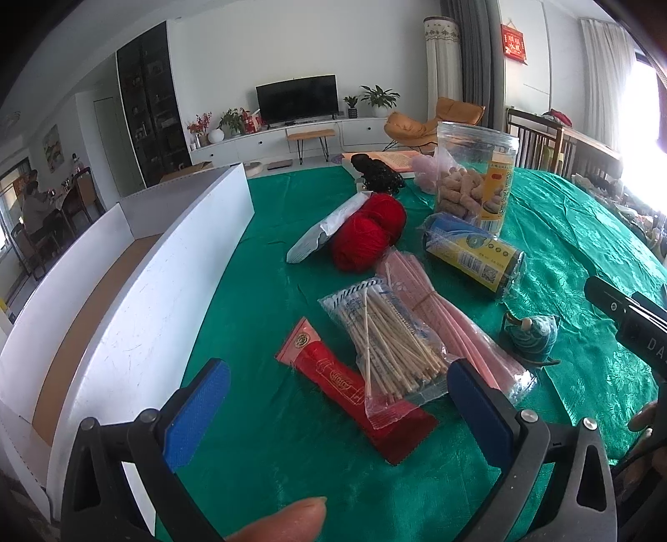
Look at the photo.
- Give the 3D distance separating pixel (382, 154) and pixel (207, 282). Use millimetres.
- around 484 mm
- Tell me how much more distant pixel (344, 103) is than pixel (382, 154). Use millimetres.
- around 1842 mm
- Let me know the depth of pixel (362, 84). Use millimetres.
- around 2225 mm
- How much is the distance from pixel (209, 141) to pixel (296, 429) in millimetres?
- around 3301 mm
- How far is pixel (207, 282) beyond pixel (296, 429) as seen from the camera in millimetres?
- around 100 mm
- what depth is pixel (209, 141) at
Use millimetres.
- around 2444 mm
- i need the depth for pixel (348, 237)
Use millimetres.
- around 286 mm
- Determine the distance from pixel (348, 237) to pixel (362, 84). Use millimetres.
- around 2974 mm
